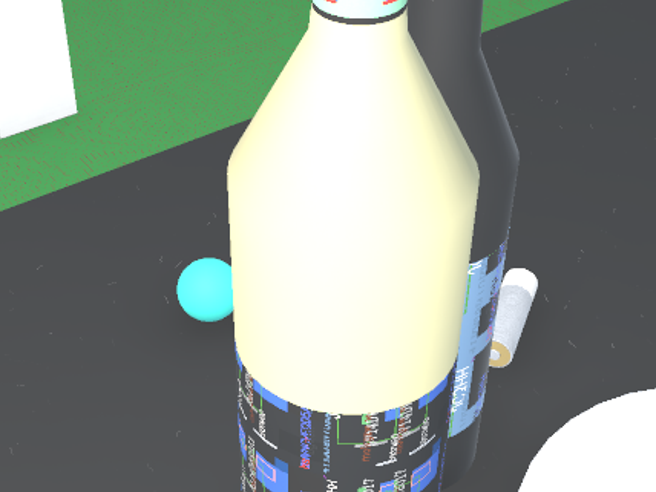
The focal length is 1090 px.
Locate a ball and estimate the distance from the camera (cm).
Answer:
[206, 290], 63.8 cm

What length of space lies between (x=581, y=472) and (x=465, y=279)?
0.21 meters

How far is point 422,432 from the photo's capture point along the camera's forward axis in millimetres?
417

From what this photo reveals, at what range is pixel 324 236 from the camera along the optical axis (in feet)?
1.14

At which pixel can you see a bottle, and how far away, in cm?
(348, 295), 36.0 cm

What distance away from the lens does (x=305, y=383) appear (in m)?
0.39

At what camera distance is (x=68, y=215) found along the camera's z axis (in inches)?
29.36

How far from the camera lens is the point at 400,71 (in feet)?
1.12

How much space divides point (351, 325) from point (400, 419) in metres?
0.05

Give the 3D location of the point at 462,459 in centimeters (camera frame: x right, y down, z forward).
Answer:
(6.8, 10.9, 56.1)

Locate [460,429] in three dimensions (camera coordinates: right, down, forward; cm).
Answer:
(6.5, 9.1, 54.3)

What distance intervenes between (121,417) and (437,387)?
0.25 meters

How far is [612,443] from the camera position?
57.3 centimetres

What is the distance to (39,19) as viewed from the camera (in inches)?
94.08

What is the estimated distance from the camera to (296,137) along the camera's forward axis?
13.68 inches

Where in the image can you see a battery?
[511, 314]
